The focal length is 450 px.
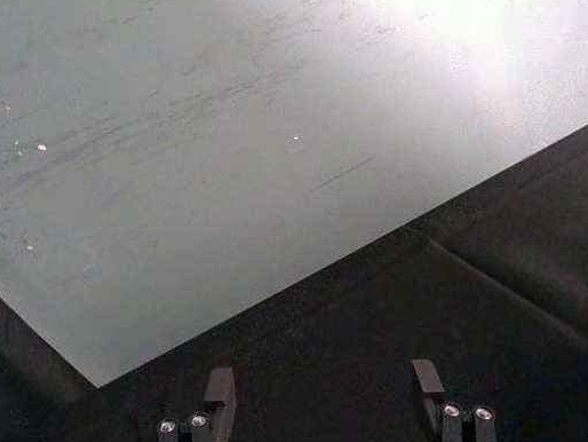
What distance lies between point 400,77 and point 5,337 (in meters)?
0.663

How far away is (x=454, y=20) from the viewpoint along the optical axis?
0.707 m

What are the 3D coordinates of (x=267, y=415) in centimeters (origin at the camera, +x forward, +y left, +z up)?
(31.7, 1.8, -13.4)

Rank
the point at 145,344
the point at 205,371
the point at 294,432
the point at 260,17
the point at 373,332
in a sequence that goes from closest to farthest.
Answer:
1. the point at 294,432
2. the point at 373,332
3. the point at 205,371
4. the point at 260,17
5. the point at 145,344

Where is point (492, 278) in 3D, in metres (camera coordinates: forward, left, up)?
(0.343, -0.152, -0.044)

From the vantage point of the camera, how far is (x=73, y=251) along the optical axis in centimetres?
65.3

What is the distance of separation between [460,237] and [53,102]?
0.523 m

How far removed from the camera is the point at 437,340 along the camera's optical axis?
315mm

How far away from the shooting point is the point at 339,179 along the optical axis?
73.9cm

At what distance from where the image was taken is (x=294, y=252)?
2.497ft

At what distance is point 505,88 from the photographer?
0.781 m

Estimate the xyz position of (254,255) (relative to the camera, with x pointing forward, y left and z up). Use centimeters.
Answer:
(74.0, 6.4, -5.6)

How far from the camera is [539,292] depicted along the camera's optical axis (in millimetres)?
316

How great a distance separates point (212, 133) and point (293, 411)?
44.4 cm

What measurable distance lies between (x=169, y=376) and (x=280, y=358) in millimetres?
101

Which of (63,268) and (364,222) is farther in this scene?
(364,222)

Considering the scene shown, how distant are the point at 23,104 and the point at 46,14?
11.6 centimetres

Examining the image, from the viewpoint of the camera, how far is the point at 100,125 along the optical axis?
1.990ft

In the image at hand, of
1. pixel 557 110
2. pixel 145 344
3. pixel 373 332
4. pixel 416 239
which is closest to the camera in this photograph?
pixel 373 332

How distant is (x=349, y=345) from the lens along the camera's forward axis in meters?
0.342

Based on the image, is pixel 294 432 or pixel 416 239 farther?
pixel 416 239

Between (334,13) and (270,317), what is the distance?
46.7cm

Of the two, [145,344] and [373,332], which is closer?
[373,332]
